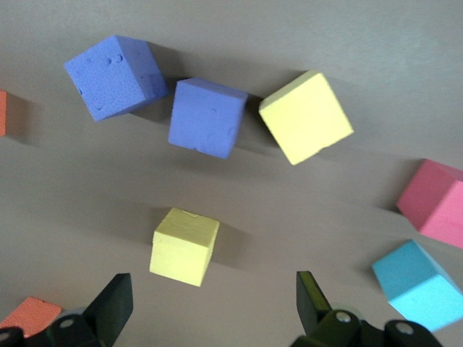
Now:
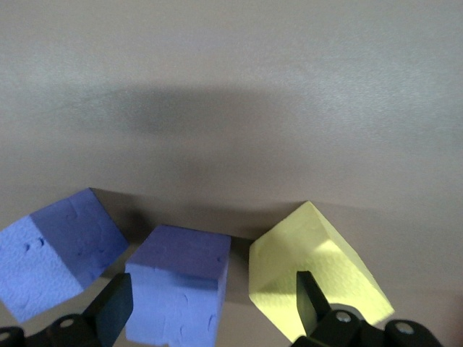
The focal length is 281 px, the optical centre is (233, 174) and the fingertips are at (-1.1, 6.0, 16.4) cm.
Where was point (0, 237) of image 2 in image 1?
[91, 51]
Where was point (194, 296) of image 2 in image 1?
[222, 111]
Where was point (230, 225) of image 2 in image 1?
[248, 84]
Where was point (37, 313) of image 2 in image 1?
[109, 114]
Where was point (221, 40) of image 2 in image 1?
out of view
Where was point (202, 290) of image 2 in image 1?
[228, 107]
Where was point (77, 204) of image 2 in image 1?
[139, 46]
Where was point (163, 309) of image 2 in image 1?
[198, 120]
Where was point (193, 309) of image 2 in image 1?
[219, 121]
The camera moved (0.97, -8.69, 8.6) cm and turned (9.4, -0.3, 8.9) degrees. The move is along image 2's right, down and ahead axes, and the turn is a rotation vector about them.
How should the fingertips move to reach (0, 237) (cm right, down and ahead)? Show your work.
In image 1: (91, 51)
Lens distortion: small
With the camera's turn undone = (91, 51) rotated by (-9.4, 0.3, -8.9) degrees = (87, 124)
Parallax in y = 124 - 237 = -113 px
Pixels from centre = 124 - 174 = -50 px
Depth = (focal length * move down - pixels from centre * move ahead) / parallax = (281 * (-8.69) - (-50) * 8.6) / (-113) = (-2441.89 - (-430)) / (-113) = -2011.89 / (-113) = 17.8 cm
Right of the camera = (x - centre x) * depth / focal length = (0 - 233) * 17.8 / 281 = -14.8 cm
Down from the camera = (y - centre y) * depth / focal length = (237 - 174) * 17.8 / 281 = 4.0 cm
From the fingertips = (right, down, depth) - fingertips = (-14.8, 4.0, 17.8) - (-1.1, 6.0, 16.4) = (-13.7, -2.0, 1.4) cm
Between the fingers? no
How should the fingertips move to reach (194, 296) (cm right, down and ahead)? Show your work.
In image 1: (222, 111)
Lens distortion: small
With the camera's turn undone = (222, 111) rotated by (-9.4, 0.3, -8.9) degrees = (218, 160)
Parallax in y = 160 - 296 = -136 px
Pixels from centre = 160 - 174 = -14 px
Depth = (focal length * move down - pixels from centre * move ahead) / parallax = (281 * (-8.69) - (-14) * 8.6) / (-136) = (-2441.89 - (-120.4)) / (-136) = -2321.49 / (-136) = 17.1 cm
Right of the camera = (x - centre x) * depth / focal length = (194 - 233) * 17.1 / 281 = -2.4 cm
Down from the camera = (y - centre y) * depth / focal length = (296 - 174) * 17.1 / 281 = 7.4 cm
From the fingertips = (right, down, depth) - fingertips = (-2.4, 7.4, 17.1) - (-1.1, 6.0, 16.4) = (-1.3, 1.4, 0.7) cm
Between the fingers? maybe
